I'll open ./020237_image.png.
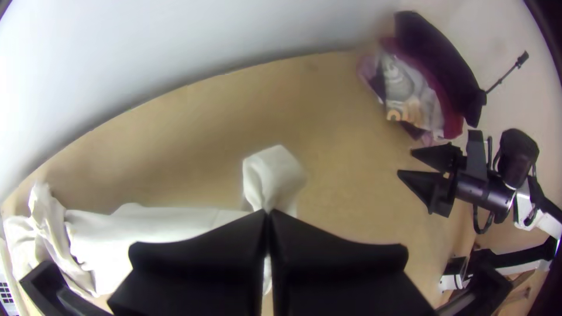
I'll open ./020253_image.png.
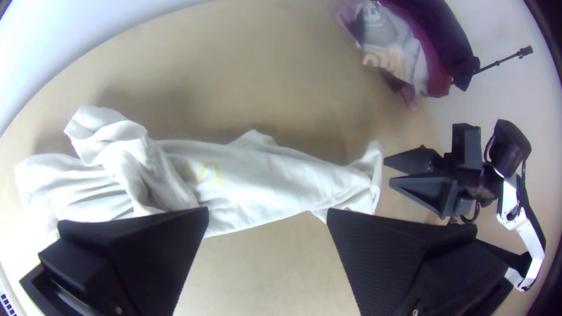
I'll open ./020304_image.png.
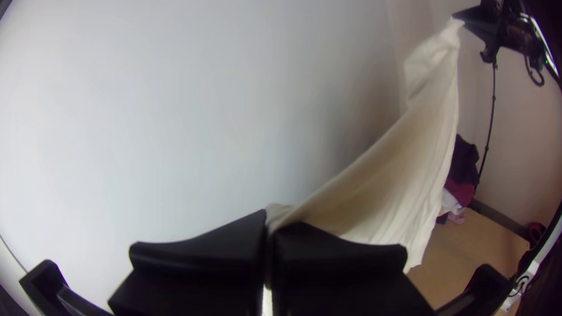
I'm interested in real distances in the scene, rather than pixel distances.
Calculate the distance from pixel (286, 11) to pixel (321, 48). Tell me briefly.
I'd say 155 mm.

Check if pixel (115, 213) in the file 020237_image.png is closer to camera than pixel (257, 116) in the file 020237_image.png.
Yep.

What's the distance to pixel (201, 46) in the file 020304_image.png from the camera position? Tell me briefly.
Approximately 387 mm.

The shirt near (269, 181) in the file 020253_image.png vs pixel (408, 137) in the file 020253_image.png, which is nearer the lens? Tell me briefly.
The shirt near (269, 181) in the file 020253_image.png sits closer.

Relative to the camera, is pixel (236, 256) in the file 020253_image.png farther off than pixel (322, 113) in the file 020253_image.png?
Nope.

